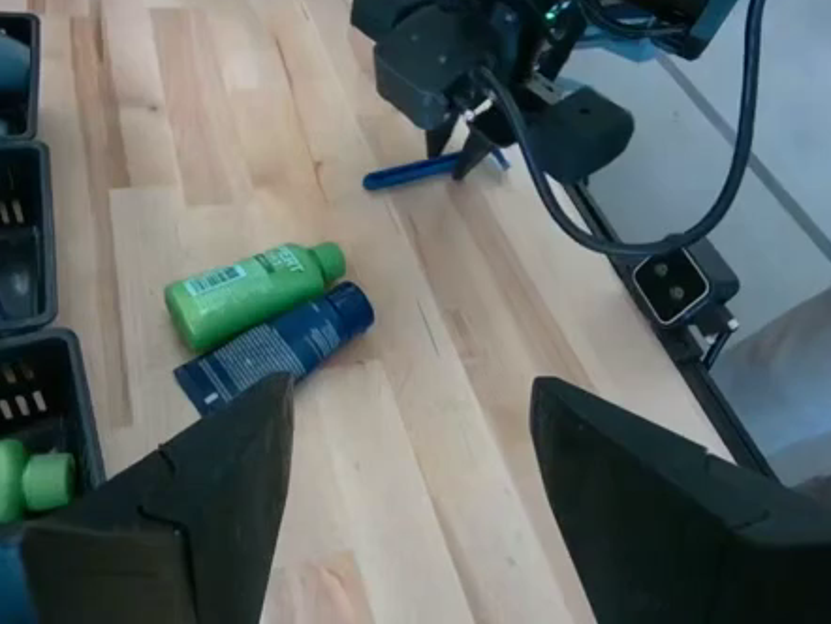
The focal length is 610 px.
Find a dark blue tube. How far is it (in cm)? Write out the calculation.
Pixel: (279, 341)
Edges: (189, 397), (371, 306)
Size in the image = √((371 - 189)² + (397 - 306)²) = 203 px
True size ≈ 10.5 cm
Distance from the camera = focal length · true size / size in the image = 610 · 10.5 / 203 = 31.6 cm
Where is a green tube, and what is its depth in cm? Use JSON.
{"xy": [252, 288], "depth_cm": 31.9}
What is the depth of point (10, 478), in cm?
23.9
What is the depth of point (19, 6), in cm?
46.3
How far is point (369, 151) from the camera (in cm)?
44.5
